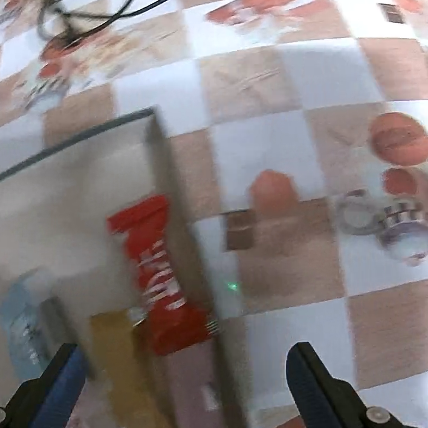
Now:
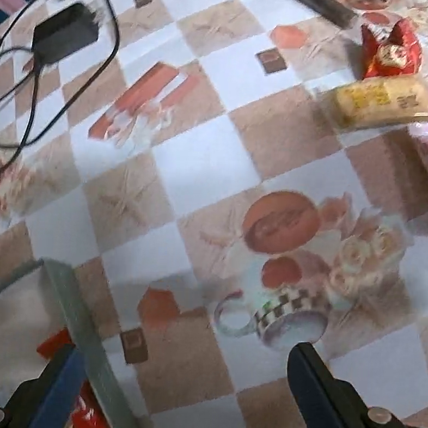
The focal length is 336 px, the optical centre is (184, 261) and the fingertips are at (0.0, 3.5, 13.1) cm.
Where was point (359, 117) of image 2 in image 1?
out of view
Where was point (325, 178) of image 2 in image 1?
out of view
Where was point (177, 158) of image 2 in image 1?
[305, 59]
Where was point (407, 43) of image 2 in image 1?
out of view
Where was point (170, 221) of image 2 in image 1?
[297, 110]
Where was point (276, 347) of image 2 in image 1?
[392, 253]
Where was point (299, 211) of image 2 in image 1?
[416, 135]
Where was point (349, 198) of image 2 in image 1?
out of view
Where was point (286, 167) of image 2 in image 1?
[405, 97]
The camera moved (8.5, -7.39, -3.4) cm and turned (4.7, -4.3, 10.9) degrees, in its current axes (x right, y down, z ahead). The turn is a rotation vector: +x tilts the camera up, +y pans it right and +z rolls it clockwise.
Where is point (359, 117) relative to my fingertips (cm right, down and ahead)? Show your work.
Same point in image 1: out of view, so can't triangulate
Estimated depth ≈ 19.6 cm
Right of the camera ≈ 12.2 cm
Down from the camera ≈ -10.1 cm
Offset = (right, down, depth) − fingertips = (12.2, -10.1, 19.6) − (0.0, 3.5, 13.1) = (12.2, -13.6, 6.5) cm
Would the fingertips close on that exact spot? no
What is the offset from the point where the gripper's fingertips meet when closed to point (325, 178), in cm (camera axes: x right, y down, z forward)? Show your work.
Same point in image 1: out of view, so can't triangulate
Estimated depth ≈ 21.4 cm
Right of the camera ≈ 9.8 cm
Down from the camera ≈ -5.8 cm
Offset = (right, down, depth) − fingertips = (9.8, -5.8, 21.4) − (0.0, 3.5, 13.1) = (9.8, -9.3, 8.3) cm
Would the fingertips close on that exact spot? no
